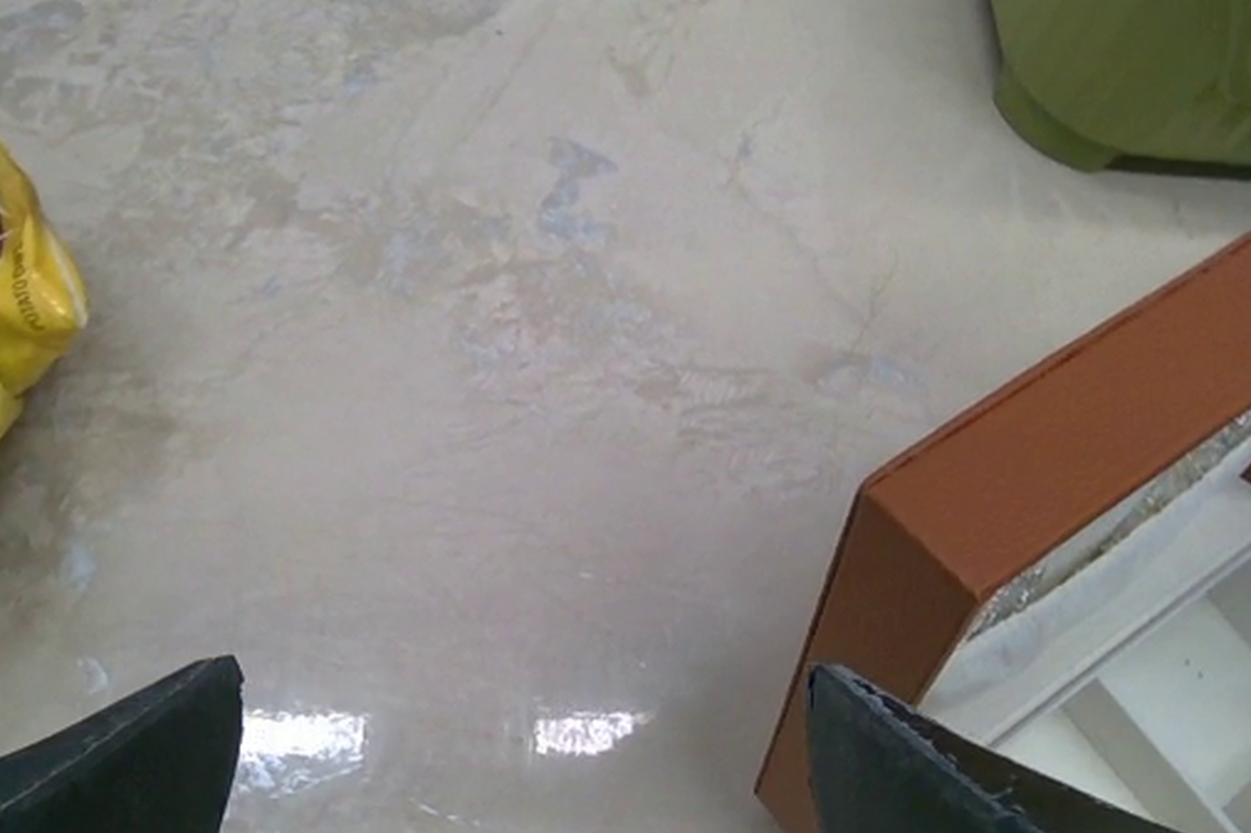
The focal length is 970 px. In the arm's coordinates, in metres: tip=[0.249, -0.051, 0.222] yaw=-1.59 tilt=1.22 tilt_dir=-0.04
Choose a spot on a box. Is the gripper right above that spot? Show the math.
Box: at (1131, 567)
Spot straight below the gripper: (497, 811)
Error right in the picture ≈ 0.208 m
Error up in the picture ≈ 0.073 m
Picture right, in the arm's axes = (cos(yaw), sin(yaw)) = (cos(-1.59), sin(-1.59)) = (-0.019, -1.000)
Picture up, in the arm's axes = (-sin(yaw), cos(yaw)) = (1.000, -0.019)
Move = error right * picture right + error up * picture up = 0.208 * (-0.019, -1.000) + 0.073 * (1.000, -0.019) = (0.069, -0.209) m
Target = tip + move = (0.249, -0.051) + (0.069, -0.209) = (0.318, -0.260) m
Length of the move = sqrt(0.069^2 + (-0.209)^2) = 0.220 m
Lined up (within 0.02 m)? 0.220 >= 0.02, so no
